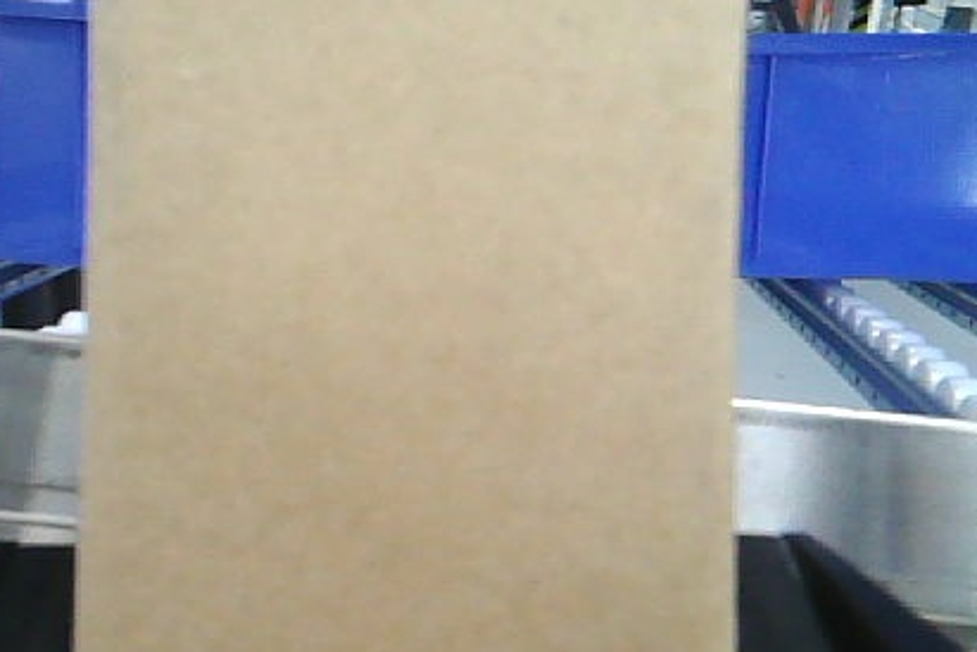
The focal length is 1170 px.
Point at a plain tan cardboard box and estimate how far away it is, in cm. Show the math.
Pixel: (410, 308)
Endpoints: (91, 327), (733, 338)
Size in pixels = √((733 − 91)² + (338 − 327)²) = 642 px
Actual size ≈ 4.4 cm
Distance from the camera = focal length × actual size / size in pixels = 1170 × 4.4 / 642 = 8.0 cm
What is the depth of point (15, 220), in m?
0.790
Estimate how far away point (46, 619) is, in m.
0.089
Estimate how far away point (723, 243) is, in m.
0.082
